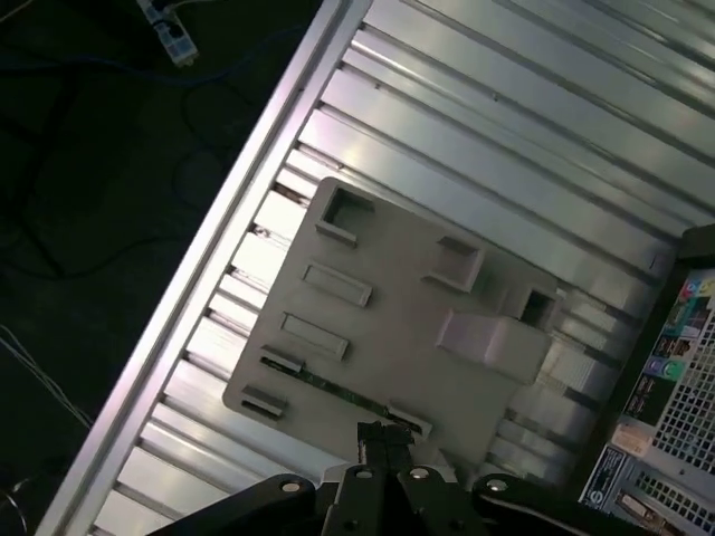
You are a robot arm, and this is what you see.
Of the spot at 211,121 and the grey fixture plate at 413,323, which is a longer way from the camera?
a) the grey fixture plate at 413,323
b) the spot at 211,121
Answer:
b
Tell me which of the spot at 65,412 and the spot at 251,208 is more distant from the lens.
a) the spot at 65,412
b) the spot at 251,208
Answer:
a
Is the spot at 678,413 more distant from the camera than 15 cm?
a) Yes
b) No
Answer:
a
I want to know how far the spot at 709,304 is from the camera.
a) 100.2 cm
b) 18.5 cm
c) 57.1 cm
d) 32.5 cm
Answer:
d
